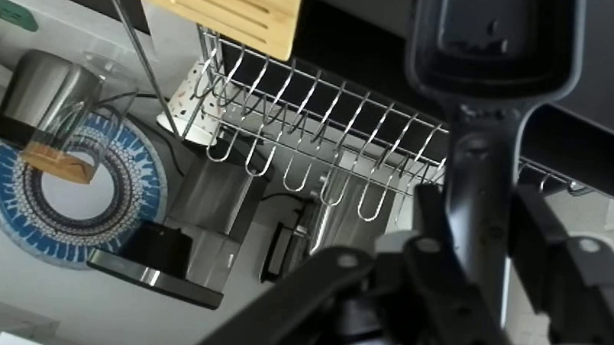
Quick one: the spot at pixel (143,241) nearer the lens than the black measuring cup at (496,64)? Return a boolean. false
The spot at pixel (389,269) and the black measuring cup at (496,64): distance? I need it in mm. 60 millimeters
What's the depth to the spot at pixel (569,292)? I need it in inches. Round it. 4 inches
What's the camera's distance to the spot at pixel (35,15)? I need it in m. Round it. 0.93 meters
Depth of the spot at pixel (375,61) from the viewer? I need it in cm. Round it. 28 centimeters
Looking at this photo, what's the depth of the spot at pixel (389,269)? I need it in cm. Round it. 12 centimeters
